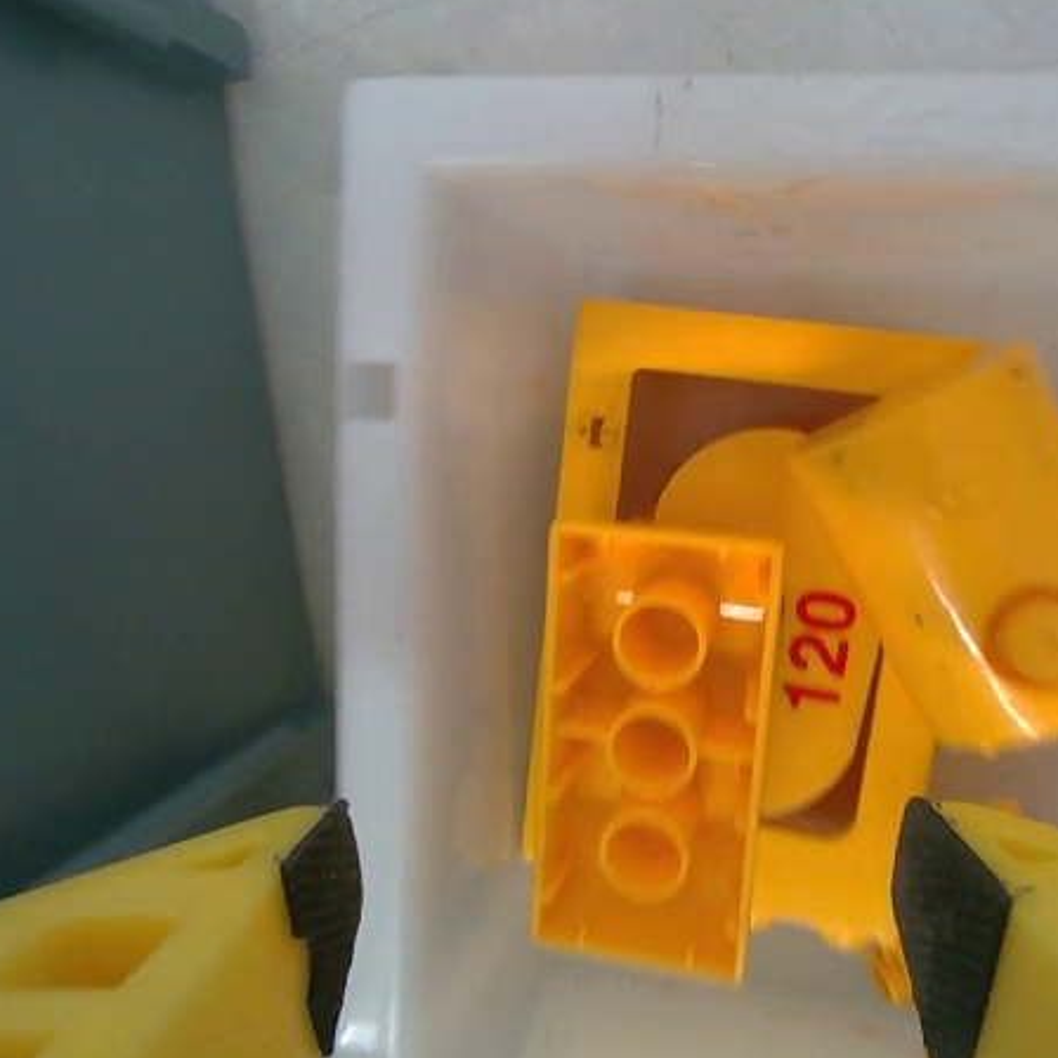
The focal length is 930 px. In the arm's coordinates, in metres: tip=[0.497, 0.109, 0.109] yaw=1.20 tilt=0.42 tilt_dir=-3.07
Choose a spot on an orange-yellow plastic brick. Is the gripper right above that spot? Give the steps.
Orange-yellow plastic brick: pixel (660, 617)
Going straight down, the gripper lands at: (673, 733)
Gap right in the picture ≈ -0.002 m
Gap up in the picture ≈ 0.016 m
Picture right, in the arm's axes = (cos(yaw), sin(yaw)) = (cos(1.20), sin(1.20)) = (0.362, 0.932)
Picture up, in the arm's axes = (-sin(yaw), cos(yaw)) = (-0.932, 0.362)
Move = gap right * picture right + gap up * picture up = -0.002 * (0.362, 0.932) + 0.016 * (-0.932, 0.362) = (-0.016, 0.004) m
Target = tip + move = (0.497, 0.109) + (-0.016, 0.004) = (0.481, 0.113) m
Distance to move = sqrt((-0.016)^2 + 0.004^2) = 0.016 m
Lined up (within 0.02 m)? 0.016 < 0.02, so yes
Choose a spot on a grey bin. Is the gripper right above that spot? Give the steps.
Grey bin: pixel (93, 676)
Going straight down, the gripper lands at: (673, 733)
Gap right in the picture ≈ -0.084 m
Gap up in the picture ≈ 0.007 m
Picture right, in the arm's axes = (cos(yaw), sin(yaw)) = (cos(1.20), sin(1.20)) = (0.362, 0.932)
Picture up, in the arm's axes = (-sin(yaw), cos(yaw)) = (-0.932, 0.362)
Move = gap right * picture right + gap up * picture up = -0.084 * (0.362, 0.932) + 0.007 * (-0.932, 0.362) = (-0.037, -0.076) m
Target = tip + move = (0.497, 0.109) + (-0.037, -0.076) = (0.460, 0.033) m
Distance to move = sqrt((-0.037)^2 + (-0.076)^2) = 0.085 m
Lined up (within 0.02 m)? 0.085 >= 0.02, so no
